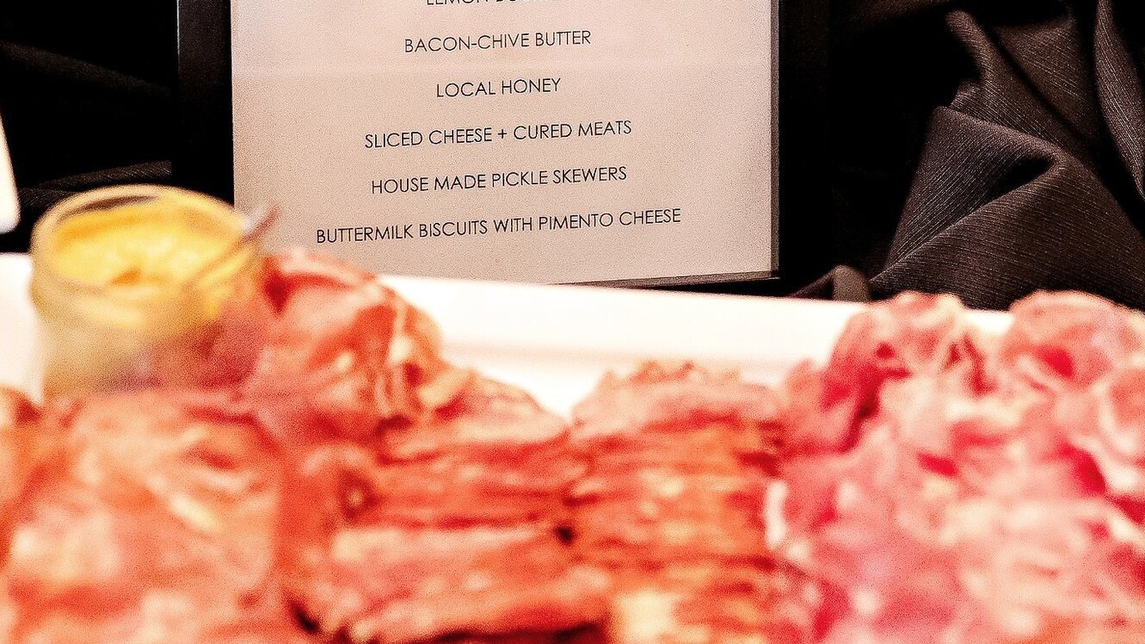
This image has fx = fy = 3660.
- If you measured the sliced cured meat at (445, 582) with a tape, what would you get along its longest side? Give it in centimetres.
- 8.6 cm
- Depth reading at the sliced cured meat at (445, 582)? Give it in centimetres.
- 99.0 cm
